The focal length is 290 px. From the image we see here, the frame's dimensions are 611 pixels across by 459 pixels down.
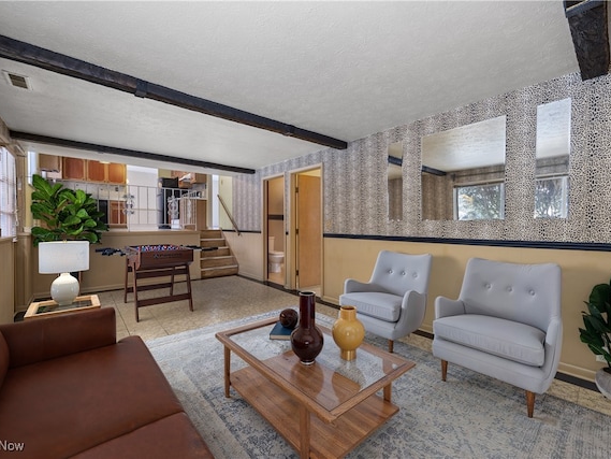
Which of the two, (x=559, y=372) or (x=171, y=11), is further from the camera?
(x=559, y=372)

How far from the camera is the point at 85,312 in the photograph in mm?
1767

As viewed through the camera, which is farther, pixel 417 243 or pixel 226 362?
pixel 417 243

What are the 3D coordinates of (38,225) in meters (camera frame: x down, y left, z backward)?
(-0.08, 4.80, -5.18)

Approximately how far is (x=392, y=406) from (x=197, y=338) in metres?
2.08

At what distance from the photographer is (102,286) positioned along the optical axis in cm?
505

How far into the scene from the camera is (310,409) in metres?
1.26

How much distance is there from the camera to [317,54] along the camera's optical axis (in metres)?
2.01

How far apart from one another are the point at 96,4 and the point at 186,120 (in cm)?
175

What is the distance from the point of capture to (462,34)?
179 centimetres

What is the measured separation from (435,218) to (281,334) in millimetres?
2126

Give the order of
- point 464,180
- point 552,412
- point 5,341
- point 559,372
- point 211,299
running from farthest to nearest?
1. point 211,299
2. point 464,180
3. point 559,372
4. point 552,412
5. point 5,341

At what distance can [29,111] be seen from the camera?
3.00m

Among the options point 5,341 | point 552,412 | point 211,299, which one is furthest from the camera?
point 211,299

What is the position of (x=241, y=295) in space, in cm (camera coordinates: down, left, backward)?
(110, 108, -481)

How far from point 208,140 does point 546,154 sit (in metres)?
3.84

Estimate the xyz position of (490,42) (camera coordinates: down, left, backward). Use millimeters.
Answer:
(-1225, -1212, -1859)

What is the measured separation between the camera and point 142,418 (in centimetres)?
112

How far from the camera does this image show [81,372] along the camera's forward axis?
4.69 ft

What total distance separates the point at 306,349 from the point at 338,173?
3.09 meters

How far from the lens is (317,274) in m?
5.58

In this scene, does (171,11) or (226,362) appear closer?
(171,11)

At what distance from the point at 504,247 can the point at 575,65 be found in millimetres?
1497
